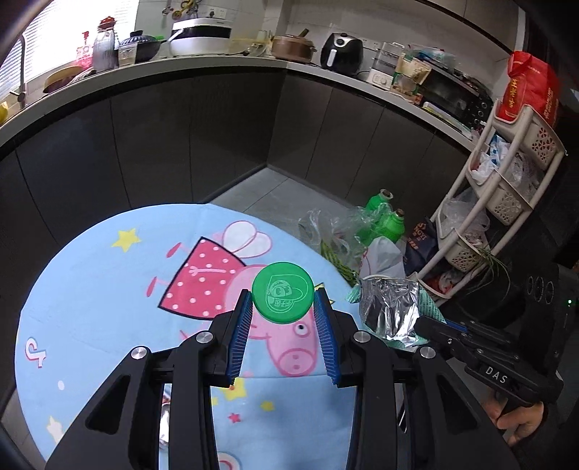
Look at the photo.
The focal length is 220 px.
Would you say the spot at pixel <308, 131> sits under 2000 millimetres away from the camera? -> Yes.
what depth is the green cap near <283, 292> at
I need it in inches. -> Approx. 4.7 inches.
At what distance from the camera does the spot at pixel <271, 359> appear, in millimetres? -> Approx. 230 millimetres.
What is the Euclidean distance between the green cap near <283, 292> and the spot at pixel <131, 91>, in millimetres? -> Approx. 778 millimetres.
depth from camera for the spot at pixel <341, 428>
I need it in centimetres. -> Approx. 18.1 centimetres.
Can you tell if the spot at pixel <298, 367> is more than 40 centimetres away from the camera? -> No.
